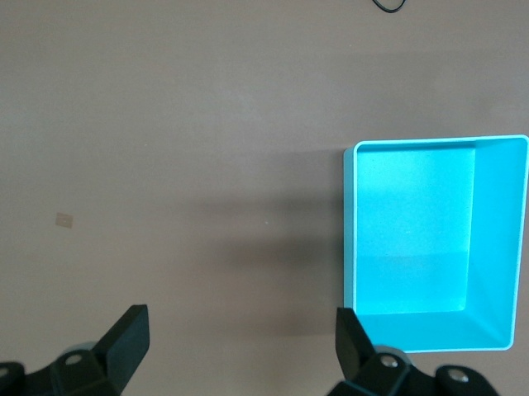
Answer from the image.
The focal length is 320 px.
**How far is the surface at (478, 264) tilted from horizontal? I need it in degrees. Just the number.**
89

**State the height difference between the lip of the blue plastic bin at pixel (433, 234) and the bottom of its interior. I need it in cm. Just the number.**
10.1

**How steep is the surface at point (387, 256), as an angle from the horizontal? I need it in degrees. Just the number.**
1

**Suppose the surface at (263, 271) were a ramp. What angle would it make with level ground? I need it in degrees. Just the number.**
0

